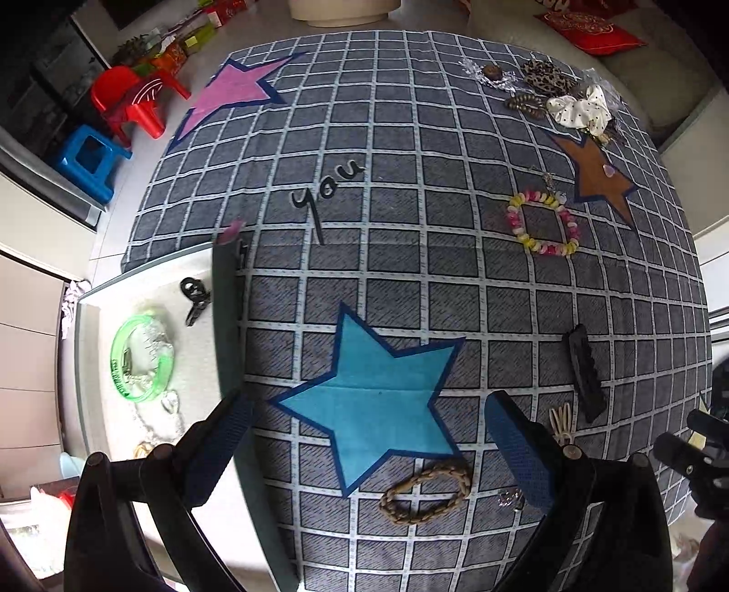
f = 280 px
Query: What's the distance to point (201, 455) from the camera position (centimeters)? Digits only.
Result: 6.5
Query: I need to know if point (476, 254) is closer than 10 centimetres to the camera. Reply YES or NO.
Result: NO
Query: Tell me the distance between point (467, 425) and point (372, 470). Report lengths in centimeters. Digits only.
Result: 7.2
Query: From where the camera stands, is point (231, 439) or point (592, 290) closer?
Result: point (231, 439)
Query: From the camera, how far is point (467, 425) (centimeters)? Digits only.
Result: 17.2
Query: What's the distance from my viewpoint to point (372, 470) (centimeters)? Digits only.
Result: 16.9
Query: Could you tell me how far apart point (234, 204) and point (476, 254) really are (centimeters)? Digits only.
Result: 20.5
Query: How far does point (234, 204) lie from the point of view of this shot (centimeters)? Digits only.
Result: 21.4
